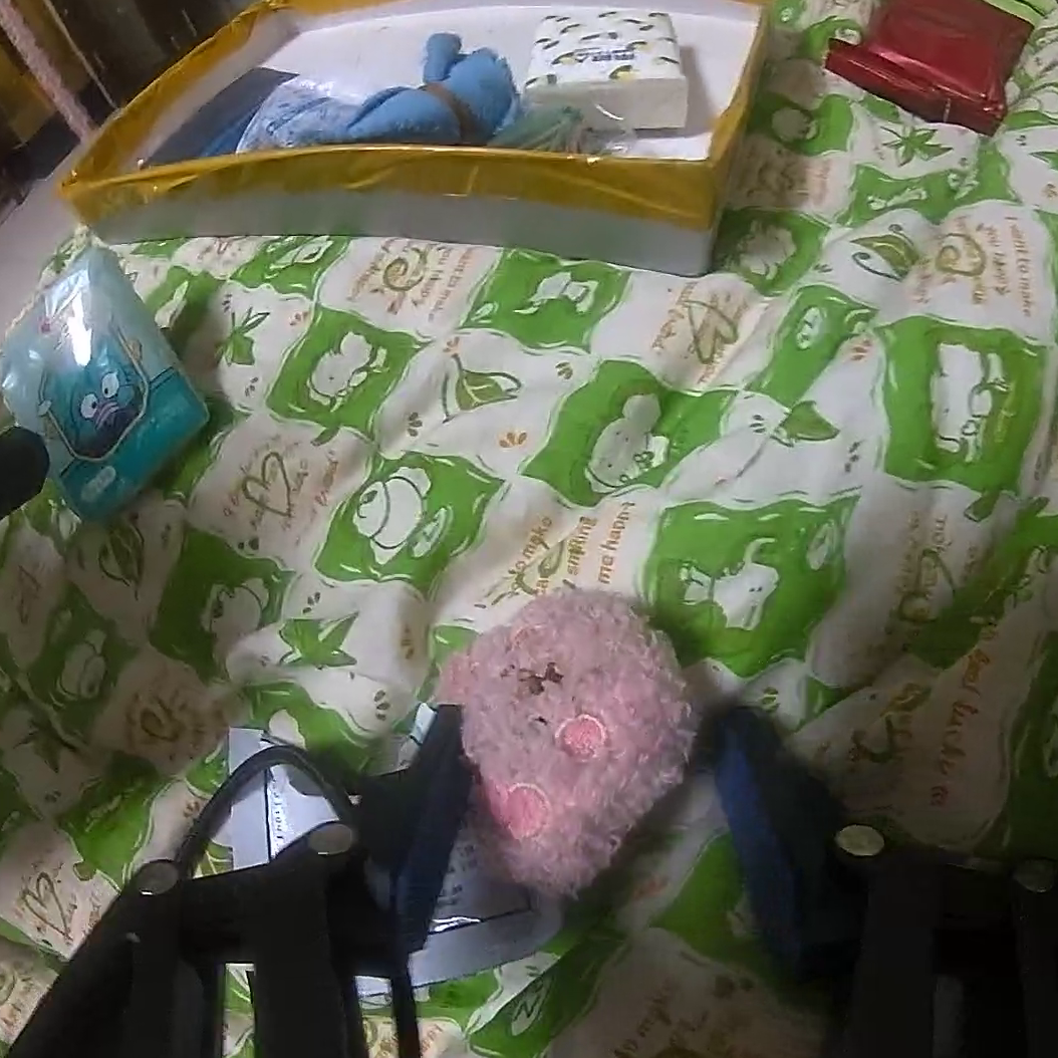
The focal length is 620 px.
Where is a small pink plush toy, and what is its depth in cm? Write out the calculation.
Pixel: (574, 699)
Endpoints: (475, 769), (689, 703)
Size in the image = √((689 − 475)² + (769 − 703)²) = 224 px
Real size ≈ 3.7 cm
Depth = focal length × real size / size in the image = 620 × 3.7 / 224 = 10.2 cm
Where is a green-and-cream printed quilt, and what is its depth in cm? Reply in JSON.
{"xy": [1009, 468], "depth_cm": 10.6}
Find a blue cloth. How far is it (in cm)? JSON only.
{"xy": [300, 114], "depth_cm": 16.2}
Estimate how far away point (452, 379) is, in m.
0.156
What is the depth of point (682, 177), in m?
0.125
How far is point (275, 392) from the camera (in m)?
0.162
